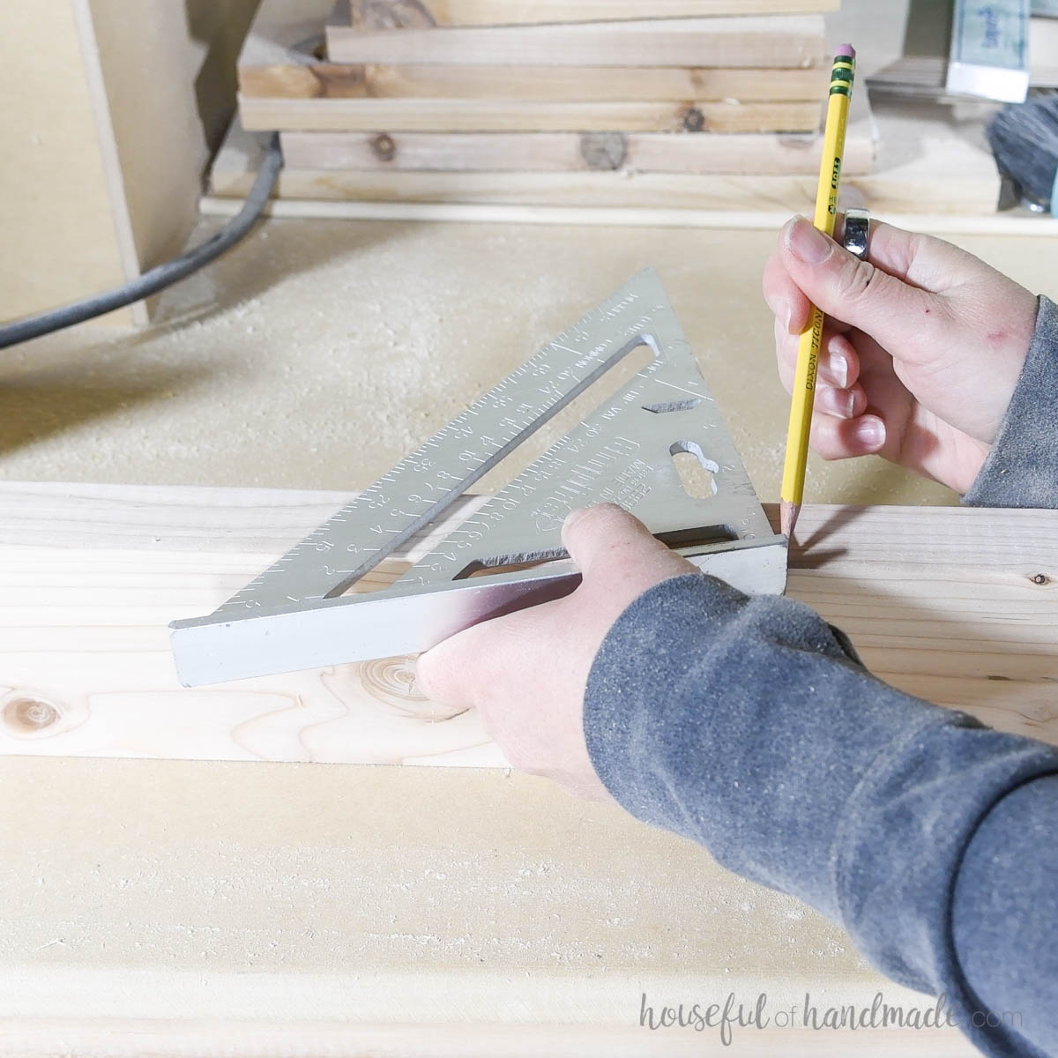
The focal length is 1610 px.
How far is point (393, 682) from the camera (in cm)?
55.6
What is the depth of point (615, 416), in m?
0.546
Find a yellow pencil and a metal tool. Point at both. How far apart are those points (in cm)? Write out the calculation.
Yellow pencil: pixel (814, 319), depth ≈ 57.2 cm
Metal tool: pixel (513, 517), depth ≈ 52.0 cm
Gap across the image ≈ 12.7 cm
Depth gap = 57.2 − 52.0 = 5.2 cm
Total distance = √(gap across the image² + depth gap²) = √(12.7² + 5.2²) = 13.7 cm
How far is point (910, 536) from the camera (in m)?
0.542
